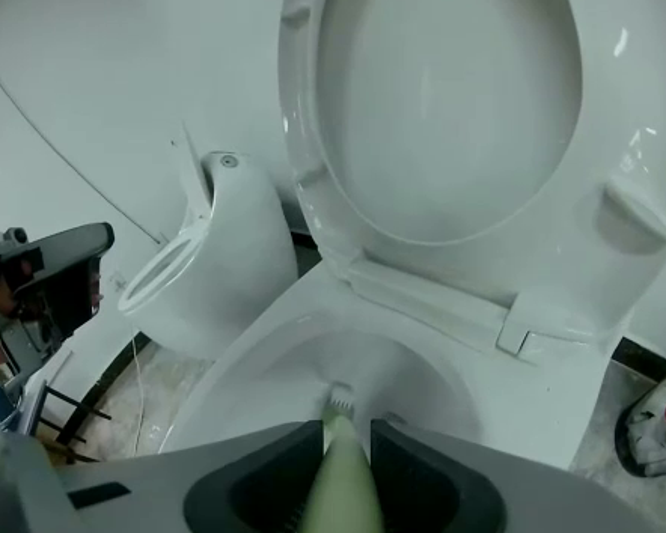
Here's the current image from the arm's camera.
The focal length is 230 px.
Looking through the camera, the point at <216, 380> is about 0.25 metres away.
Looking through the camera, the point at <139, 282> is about 0.67 metres away.
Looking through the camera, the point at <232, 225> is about 0.63 metres away.
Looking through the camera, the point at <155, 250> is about 1.15 metres away.
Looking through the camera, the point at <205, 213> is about 0.68 metres away.
